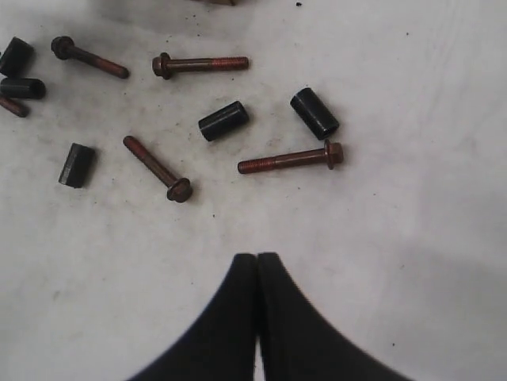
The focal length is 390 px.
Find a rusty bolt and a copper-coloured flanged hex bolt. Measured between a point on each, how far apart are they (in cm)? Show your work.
Rusty bolt: pixel (18, 109), depth ≈ 34.7 cm
Copper-coloured flanged hex bolt: pixel (164, 67), depth ≈ 30.3 cm
Offset in the image plane ≈ 14.1 cm
Depth offset = 34.7 - 30.3 = 4.4 cm
Straight-line distance = √(offset in the image plane² + depth offset²) = √(14.1² + 4.4²) = 14.8 cm
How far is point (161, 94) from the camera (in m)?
0.316
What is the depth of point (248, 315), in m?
0.081
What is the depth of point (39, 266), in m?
0.328
